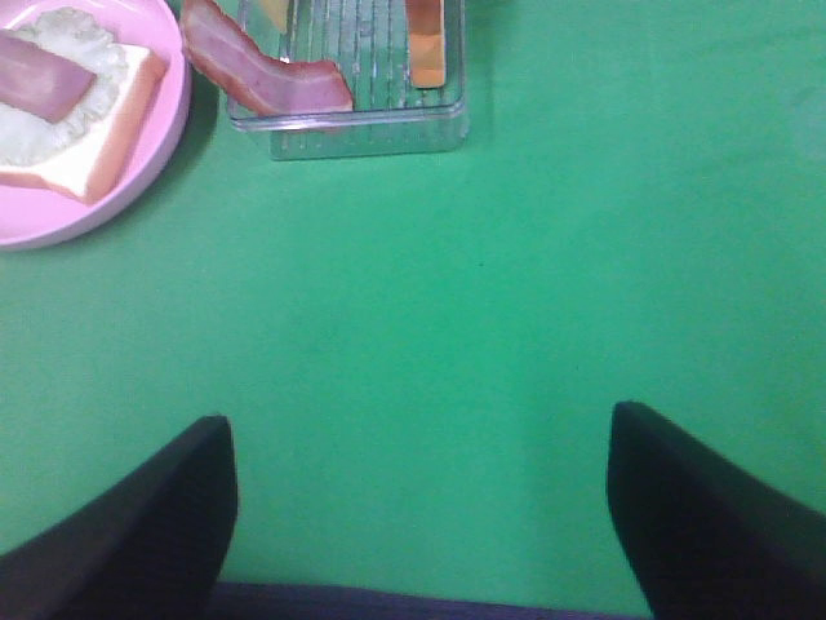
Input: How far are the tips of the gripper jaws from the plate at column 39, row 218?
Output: 36.9 cm
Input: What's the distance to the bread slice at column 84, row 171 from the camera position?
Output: 38.8 cm
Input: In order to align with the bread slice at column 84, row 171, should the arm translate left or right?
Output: left
